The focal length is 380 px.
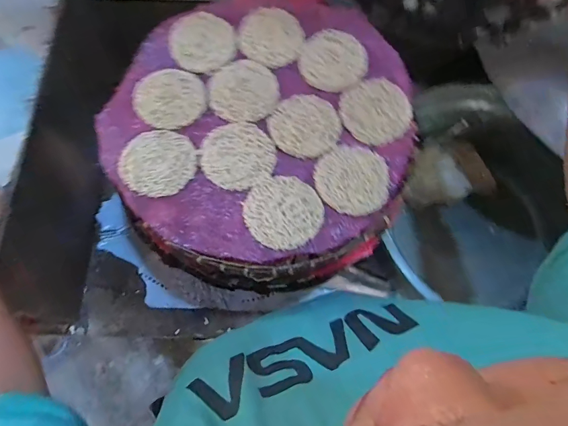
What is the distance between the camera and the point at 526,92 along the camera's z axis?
0.529 meters

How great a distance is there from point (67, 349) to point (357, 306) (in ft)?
4.123

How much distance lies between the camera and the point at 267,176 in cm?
41.7

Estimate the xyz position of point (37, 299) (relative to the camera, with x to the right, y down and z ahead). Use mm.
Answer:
(-422, 148, 652)

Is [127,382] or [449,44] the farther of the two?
[127,382]

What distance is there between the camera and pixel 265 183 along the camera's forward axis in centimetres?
41.4

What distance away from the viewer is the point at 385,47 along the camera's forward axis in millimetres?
468

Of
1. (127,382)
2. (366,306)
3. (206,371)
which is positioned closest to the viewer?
(206,371)

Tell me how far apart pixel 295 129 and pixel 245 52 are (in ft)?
0.407

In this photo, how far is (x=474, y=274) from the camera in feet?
2.282

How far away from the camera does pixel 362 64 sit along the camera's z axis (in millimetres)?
462

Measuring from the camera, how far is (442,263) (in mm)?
713

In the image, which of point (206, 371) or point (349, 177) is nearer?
point (206, 371)

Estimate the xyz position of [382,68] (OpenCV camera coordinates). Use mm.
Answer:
(118, -174, 458)

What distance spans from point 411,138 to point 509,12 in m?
0.209

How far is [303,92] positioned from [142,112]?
189 mm

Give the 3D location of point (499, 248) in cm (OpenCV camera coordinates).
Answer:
(39.2, 6.4, 69.4)

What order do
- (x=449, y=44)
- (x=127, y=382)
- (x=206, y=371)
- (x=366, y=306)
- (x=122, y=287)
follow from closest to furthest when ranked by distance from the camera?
(x=206, y=371), (x=366, y=306), (x=449, y=44), (x=122, y=287), (x=127, y=382)

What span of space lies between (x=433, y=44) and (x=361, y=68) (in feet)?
0.629

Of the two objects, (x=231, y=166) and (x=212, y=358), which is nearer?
(x=212, y=358)

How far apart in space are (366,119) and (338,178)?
8.1 centimetres

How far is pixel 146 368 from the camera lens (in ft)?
4.304

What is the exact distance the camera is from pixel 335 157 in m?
0.427
